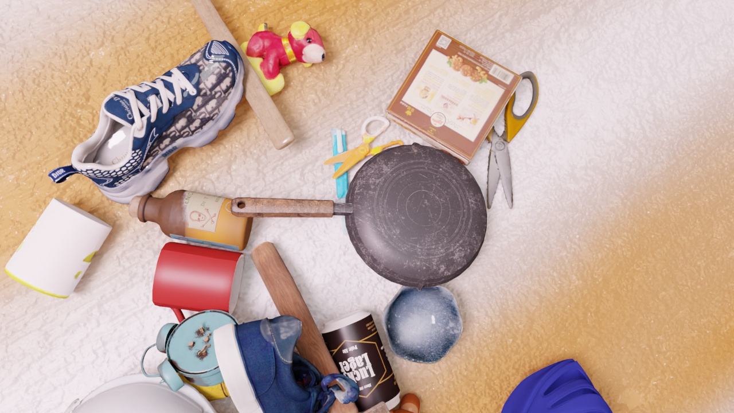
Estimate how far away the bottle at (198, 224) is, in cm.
70.9
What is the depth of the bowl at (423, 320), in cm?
72.4
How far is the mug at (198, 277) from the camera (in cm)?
69.3
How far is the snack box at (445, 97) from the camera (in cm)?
76.4
